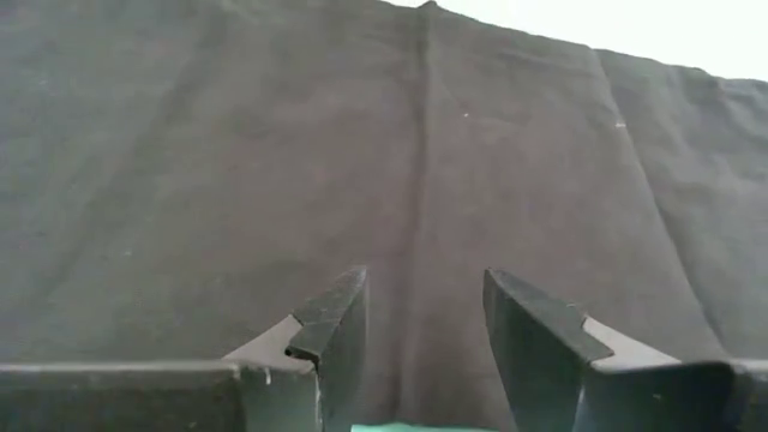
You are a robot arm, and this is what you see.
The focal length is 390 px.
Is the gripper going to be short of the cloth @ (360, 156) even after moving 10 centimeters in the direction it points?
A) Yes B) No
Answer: B)
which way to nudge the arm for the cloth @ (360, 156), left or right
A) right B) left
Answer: B)
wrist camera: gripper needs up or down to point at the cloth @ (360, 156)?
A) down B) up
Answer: B)
